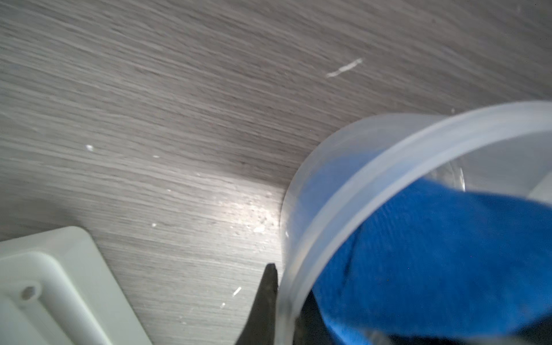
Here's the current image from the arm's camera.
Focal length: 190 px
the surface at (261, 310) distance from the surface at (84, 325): 13.4 cm
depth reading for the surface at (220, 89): 11.1 cm
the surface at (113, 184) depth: 12.0 cm
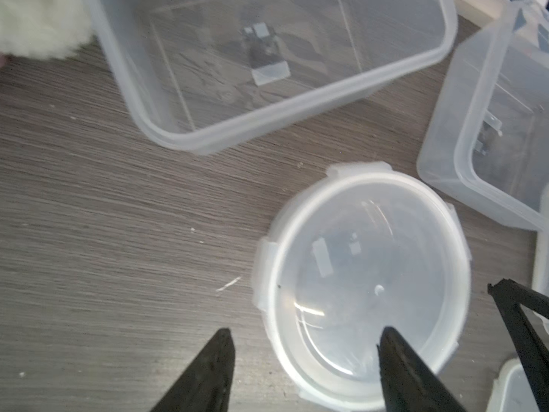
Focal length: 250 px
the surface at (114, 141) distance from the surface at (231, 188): 9.7 cm
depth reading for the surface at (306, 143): 24.5 cm
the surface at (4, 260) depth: 20.9 cm
